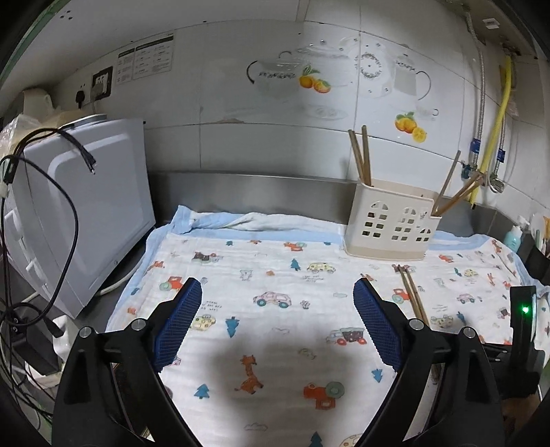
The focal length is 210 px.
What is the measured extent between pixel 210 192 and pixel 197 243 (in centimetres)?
12.0

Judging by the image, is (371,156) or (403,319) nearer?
(403,319)

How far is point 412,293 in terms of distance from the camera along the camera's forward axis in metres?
0.299

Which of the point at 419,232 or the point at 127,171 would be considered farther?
the point at 419,232

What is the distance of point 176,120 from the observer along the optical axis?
1.294 ft

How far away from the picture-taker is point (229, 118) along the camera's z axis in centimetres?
39.7

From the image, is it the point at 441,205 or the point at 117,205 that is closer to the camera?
the point at 117,205

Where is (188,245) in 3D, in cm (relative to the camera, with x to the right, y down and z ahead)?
(-17.2, 4.4, 38.3)

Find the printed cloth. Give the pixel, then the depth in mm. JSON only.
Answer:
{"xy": [275, 261], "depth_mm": 366}

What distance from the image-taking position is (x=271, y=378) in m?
0.184

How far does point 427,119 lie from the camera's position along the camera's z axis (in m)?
0.374

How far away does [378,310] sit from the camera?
0.081m

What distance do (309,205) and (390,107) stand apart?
297 millimetres

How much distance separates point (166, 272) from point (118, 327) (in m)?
0.139

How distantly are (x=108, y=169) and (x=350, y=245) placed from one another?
452 millimetres

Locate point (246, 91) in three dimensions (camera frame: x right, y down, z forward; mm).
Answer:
(-63, -267, 371)

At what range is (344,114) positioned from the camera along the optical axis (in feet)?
1.277

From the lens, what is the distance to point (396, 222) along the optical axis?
0.345m
